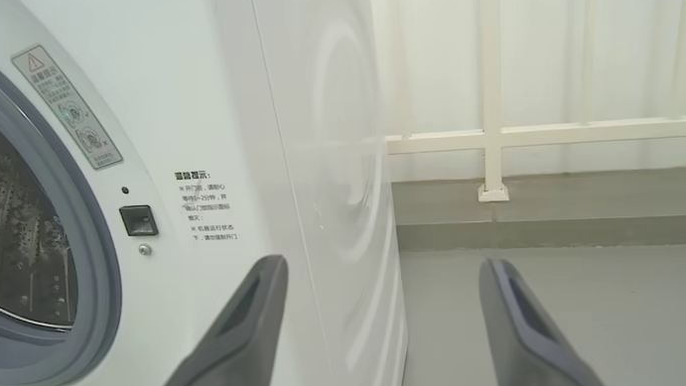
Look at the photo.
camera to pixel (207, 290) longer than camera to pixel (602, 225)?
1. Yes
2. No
2. No
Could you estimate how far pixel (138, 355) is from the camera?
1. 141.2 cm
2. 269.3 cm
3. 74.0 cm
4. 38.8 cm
4. 38.8 cm
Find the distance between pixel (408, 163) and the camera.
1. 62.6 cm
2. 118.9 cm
2. 118.9 cm
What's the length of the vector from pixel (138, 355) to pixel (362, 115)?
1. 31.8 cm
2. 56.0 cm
1. 31.8 cm
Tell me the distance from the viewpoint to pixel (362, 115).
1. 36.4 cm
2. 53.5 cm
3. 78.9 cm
2. 53.5 cm
